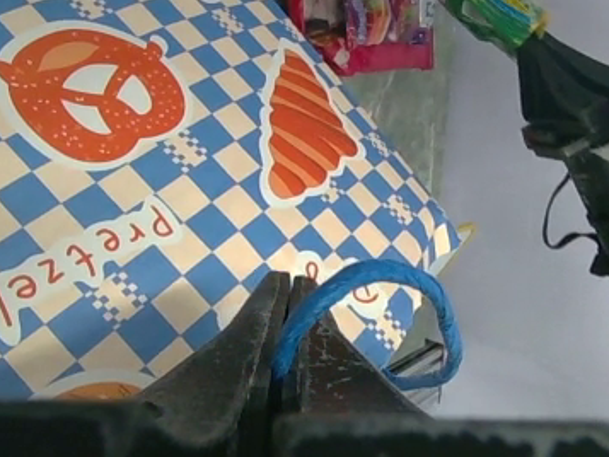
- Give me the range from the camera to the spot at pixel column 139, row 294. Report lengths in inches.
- 7.2 in.
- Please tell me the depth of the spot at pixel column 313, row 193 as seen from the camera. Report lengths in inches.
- 8.8 in.
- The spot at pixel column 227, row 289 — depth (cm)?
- 19.5 cm.
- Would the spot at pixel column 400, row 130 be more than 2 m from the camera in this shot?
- No.
